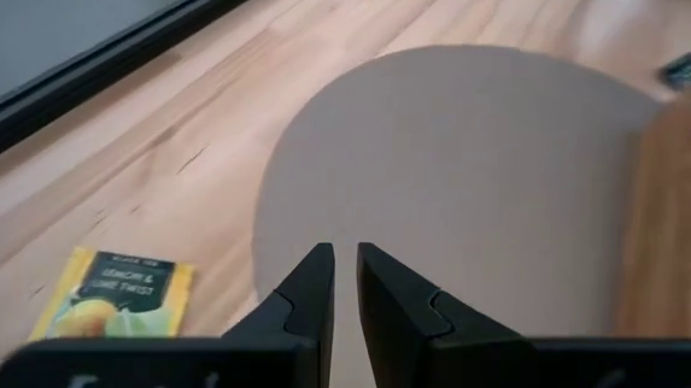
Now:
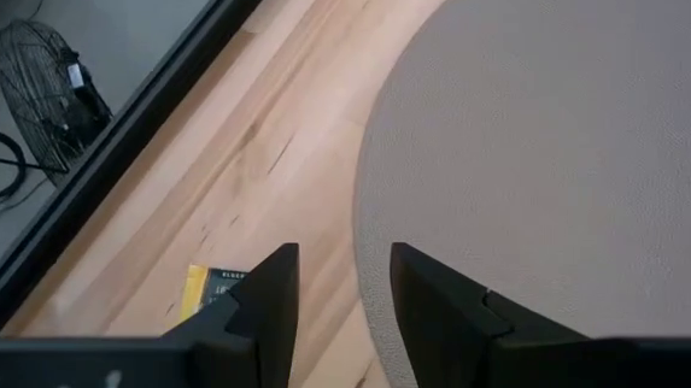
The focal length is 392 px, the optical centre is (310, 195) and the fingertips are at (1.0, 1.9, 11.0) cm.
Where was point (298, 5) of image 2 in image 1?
[228, 44]
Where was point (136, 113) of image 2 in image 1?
[42, 92]
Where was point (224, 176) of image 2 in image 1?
[132, 167]
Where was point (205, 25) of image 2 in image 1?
[138, 36]
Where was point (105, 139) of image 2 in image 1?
out of view
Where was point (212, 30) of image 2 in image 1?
[144, 42]
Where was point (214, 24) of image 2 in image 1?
[147, 37]
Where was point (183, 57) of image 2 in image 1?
[105, 57]
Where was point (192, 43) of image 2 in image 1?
[117, 48]
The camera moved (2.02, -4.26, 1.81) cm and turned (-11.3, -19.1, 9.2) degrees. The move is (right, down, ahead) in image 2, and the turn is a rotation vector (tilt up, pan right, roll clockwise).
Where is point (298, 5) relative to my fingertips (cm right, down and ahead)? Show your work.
In image 1: (228, 44)
Lens distortion: small
Corrected for the turn = (228, 44) rotated by (11.3, 19.1, -9.2) degrees = (327, -42)
Parallax in y = -42 − 5 = -47 px
Pixels from centre = -42 − 195 = -237 px
Depth = (focal length × move down − pixels from centre × move ahead) ÷ parallax = (392 × (-4.26) − (-237) × 1.81) ÷ (-47) = (-1669.92 − (-428.97)) ÷ (-47) = -1240.95 ÷ (-47) = 26.4 cm
Right of the camera = (x − centre x) × depth ÷ focal length = (298 − 310) × 26.4 ÷ 392 = -0.8 cm
Down from the camera = (y − centre y) × depth ÷ focal length = (5 − 195) × 26.4 ÷ 392 = -12.8 cm
Offset = (right, down, depth) − fingertips = (-0.8, -12.8, 26.4) − (1.0, 1.9, 11.0) = (-1.8, -14.7, 15.4) cm
If I closed now, would that point be between the fingertips? no
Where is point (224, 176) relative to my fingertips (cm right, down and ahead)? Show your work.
In image 1: (132, 167)
Lens distortion: small
Corrected for the turn = (132, 167) rotated by (11.3, 19.1, -9.2) degrees = (263, 110)
Parallax in y = 110 − 176 = -66 px
Pixels from centre = 110 − 195 = -85 px
Depth = (focal length × move down − pixels from centre × move ahead) ÷ parallax = (392 × (-4.26) − (-85) × 1.81) ÷ (-66) = (-1669.92 − (-153.85)) ÷ (-66) = -1516.07 ÷ (-66) = 23.0 cm
Right of the camera = (x − centre x) × depth ÷ focal length = (224 − 310) × 23.0 ÷ 392 = -5.0 cm
Down from the camera = (y − centre y) × depth ÷ focal length = (176 − 195) × 23.0 ÷ 392 = -1.1 cm
Offset = (right, down, depth) − fingertips = (-5.0, -1.1, 23.0) − (1.0, 1.9, 11.0) = (-6.0, -3.0, 12.0) cm
If I closed now, would that point be between the fingertips? no
